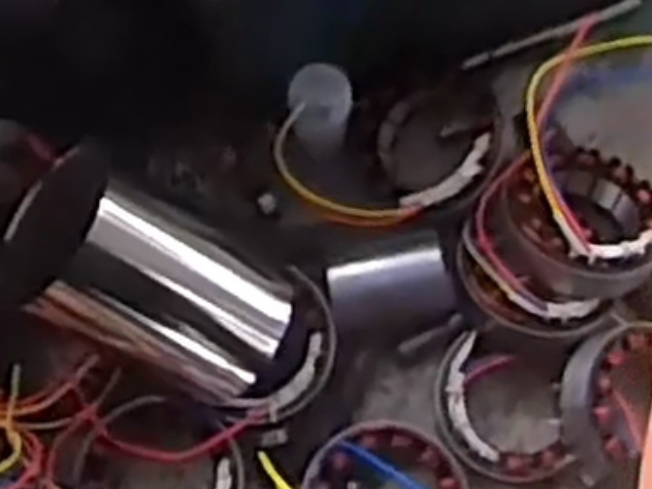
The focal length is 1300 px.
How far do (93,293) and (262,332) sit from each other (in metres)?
0.116

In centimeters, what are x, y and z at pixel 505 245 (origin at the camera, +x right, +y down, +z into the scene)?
(12.7, 0.1, 92.1)

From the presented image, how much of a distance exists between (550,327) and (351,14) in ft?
0.902

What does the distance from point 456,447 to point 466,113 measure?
0.822 ft

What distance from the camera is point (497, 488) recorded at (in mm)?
928

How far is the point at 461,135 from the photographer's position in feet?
3.196

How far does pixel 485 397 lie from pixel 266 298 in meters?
0.199

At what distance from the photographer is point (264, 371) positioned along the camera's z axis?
0.893 m

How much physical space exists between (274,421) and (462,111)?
0.277 metres

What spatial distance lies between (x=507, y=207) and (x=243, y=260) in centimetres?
19.0

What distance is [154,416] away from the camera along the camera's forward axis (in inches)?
36.88

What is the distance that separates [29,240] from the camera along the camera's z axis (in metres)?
0.846

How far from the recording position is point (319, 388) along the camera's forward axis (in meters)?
0.934

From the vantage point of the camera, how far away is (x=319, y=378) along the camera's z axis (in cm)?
93.0

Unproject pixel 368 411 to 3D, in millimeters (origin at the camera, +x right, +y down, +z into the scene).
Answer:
(31, 122, 954)

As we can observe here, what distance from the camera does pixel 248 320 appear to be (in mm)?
877

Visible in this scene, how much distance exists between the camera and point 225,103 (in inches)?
41.22

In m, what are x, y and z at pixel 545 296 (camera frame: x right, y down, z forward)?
(0.153, 0.036, 0.907)
